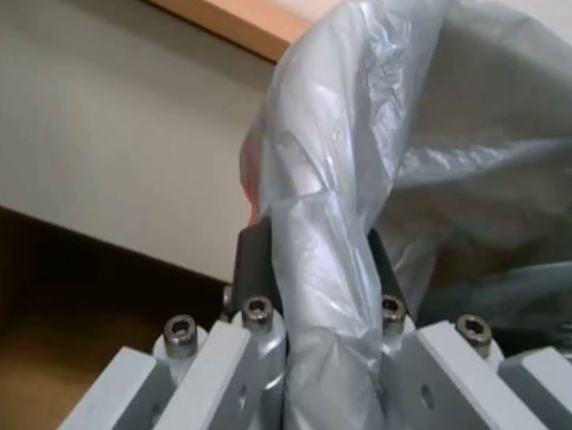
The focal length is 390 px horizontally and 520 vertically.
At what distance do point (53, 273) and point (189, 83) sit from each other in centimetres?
42.3

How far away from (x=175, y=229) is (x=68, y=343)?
0.296 meters

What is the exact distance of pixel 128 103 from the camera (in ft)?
0.852

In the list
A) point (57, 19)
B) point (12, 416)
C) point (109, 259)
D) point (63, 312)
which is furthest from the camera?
point (109, 259)

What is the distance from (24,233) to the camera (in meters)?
0.447

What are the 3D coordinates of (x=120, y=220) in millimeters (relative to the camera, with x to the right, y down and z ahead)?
(-126, 3, 287)

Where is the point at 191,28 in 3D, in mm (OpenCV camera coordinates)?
(-62, -91, 248)

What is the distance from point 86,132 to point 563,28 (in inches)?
28.52

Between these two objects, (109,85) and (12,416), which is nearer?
(109,85)

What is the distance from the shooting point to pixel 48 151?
0.861ft

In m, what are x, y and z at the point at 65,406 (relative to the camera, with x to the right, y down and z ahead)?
(-0.255, 0.166, 0.431)

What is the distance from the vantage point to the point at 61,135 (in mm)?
260

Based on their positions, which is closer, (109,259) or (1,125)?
(1,125)

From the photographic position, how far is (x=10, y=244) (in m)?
0.414

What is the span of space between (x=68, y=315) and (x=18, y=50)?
354mm

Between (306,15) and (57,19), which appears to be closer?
(57,19)

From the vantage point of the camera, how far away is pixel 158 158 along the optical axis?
0.276 m

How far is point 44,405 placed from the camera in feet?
1.379

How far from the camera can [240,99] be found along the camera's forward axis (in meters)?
0.271

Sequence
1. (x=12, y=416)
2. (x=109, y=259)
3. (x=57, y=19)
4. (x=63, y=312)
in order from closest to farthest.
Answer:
(x=57, y=19), (x=12, y=416), (x=63, y=312), (x=109, y=259)

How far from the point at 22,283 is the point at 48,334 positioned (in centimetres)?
6.0

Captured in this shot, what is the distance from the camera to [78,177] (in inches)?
10.69

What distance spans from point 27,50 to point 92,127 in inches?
2.04
